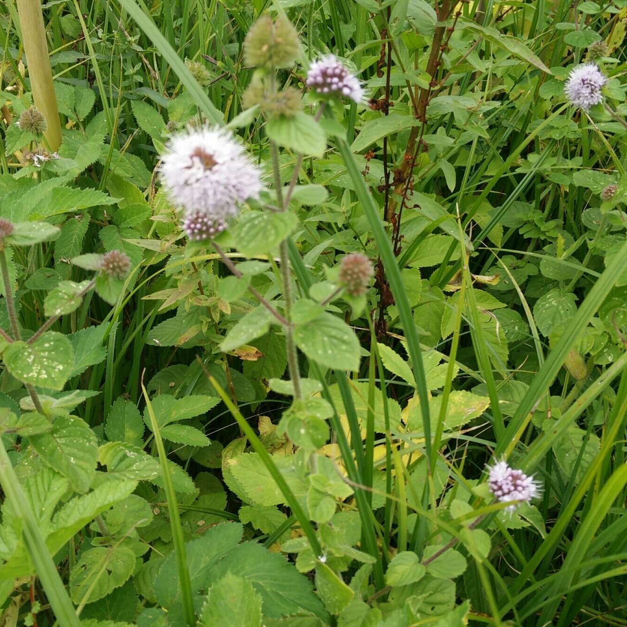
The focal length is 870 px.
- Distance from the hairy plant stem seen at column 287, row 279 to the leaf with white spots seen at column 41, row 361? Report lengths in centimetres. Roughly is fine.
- 10 cm
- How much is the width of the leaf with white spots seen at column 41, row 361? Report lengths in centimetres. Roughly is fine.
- 2 cm
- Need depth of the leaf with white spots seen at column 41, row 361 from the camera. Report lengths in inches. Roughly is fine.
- 13 in
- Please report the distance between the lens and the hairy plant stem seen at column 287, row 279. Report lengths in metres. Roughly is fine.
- 0.30 m
